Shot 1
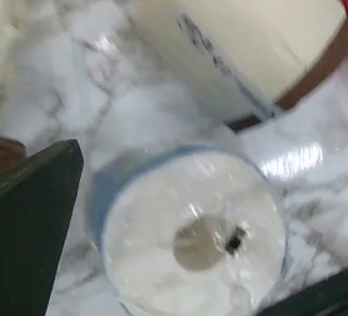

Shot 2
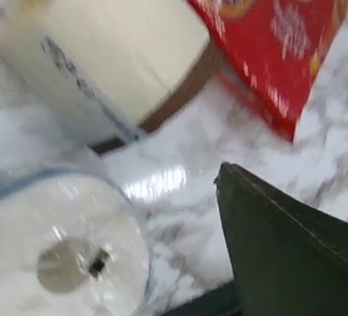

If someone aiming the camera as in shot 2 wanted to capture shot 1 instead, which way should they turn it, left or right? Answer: left
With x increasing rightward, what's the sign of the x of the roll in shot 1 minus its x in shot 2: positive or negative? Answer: positive
